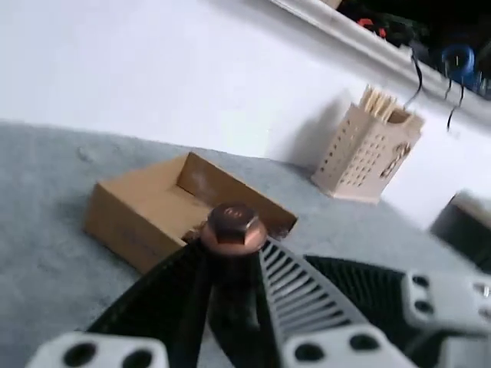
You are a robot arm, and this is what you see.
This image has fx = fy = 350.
**Please work out how wide the beige perforated holder is.
A) 0.27 meters
B) 0.19 meters
C) 0.13 meters**
C

**The beige perforated holder, length end to end?
A) 0.13 meters
B) 0.20 meters
C) 0.30 meters**
B

